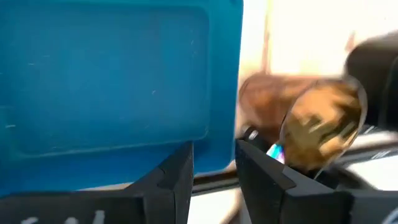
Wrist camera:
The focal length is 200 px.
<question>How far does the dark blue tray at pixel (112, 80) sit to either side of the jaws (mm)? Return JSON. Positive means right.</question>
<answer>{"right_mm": -109}</answer>
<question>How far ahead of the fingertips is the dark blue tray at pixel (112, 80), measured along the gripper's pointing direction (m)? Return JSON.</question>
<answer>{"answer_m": 0.134}</answer>
